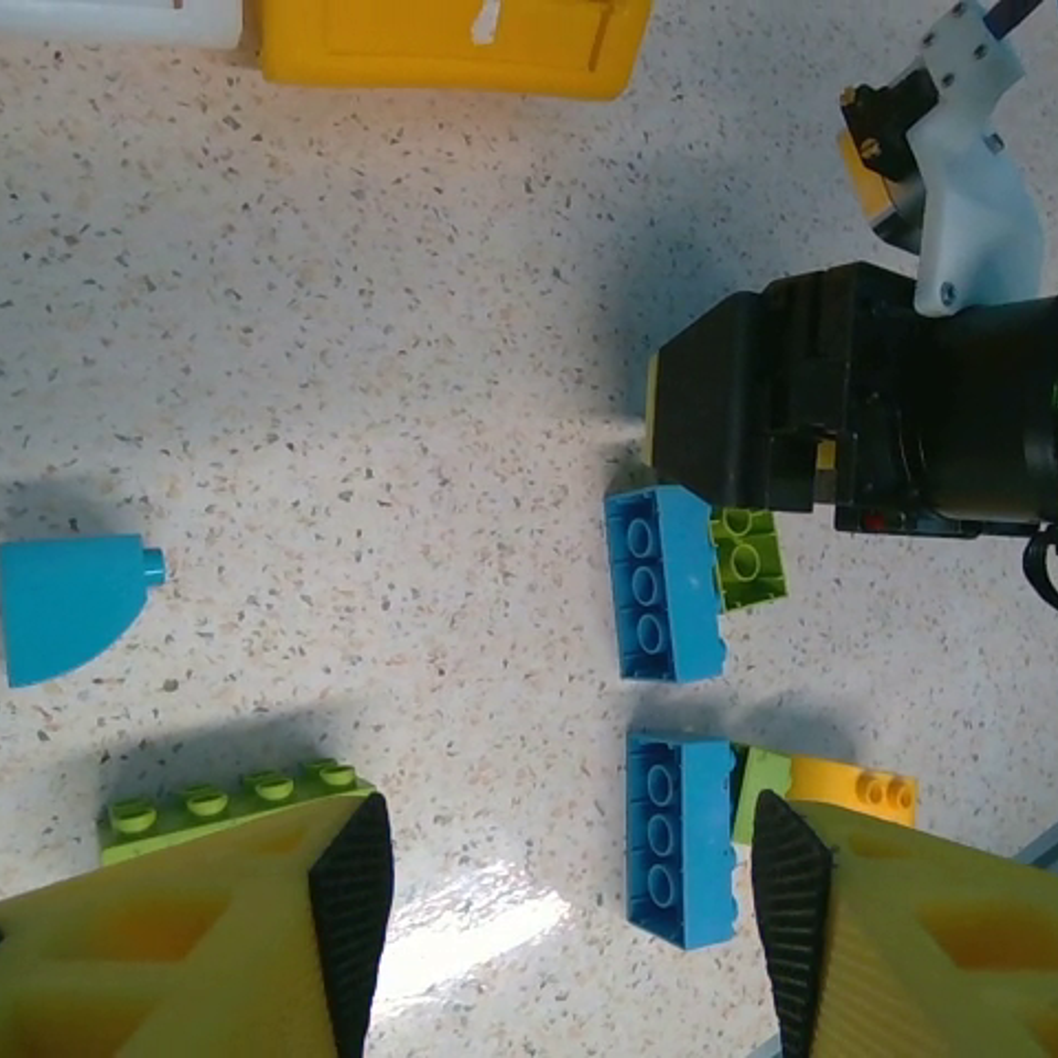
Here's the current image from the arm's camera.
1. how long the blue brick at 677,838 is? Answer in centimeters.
6.5 cm
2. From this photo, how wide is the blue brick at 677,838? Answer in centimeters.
3.6 cm
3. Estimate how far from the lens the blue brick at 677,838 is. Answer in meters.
0.273 m
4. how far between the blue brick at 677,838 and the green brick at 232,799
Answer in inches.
5.4 in
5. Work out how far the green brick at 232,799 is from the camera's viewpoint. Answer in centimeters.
21.1 cm
